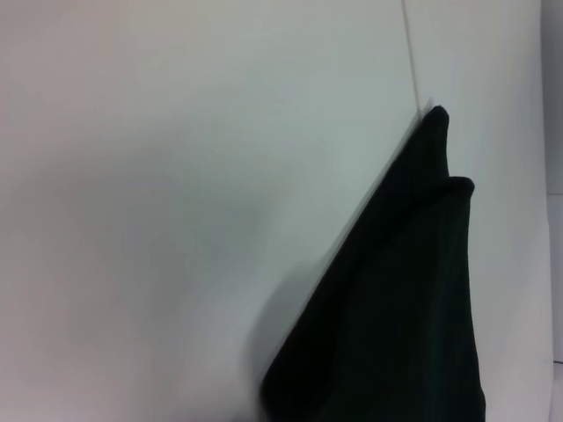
Say the depth of the shirt near 405,317. [inches] Just the number. Answer: 9.2
How long would a straight line from the spot at pixel 405,181 to the shirt near 405,317 be? [inches] Just the number. Answer: 3.3
Find the distance between the spot at pixel 308,321 and the camera. [inches] Just the number. Answer: 8.1
Between the spot at pixel 29,204 and the spot at pixel 308,321, what's the distance? [inches] Just the number. Answer: 4.8
need distance the spot at pixel 96,261 to the spot at pixel 255,98
[inches] Just the number. Answer: 3.1
the spot at pixel 96,261 vs the spot at pixel 405,181, which is further away Answer: spot at pixel 405,181
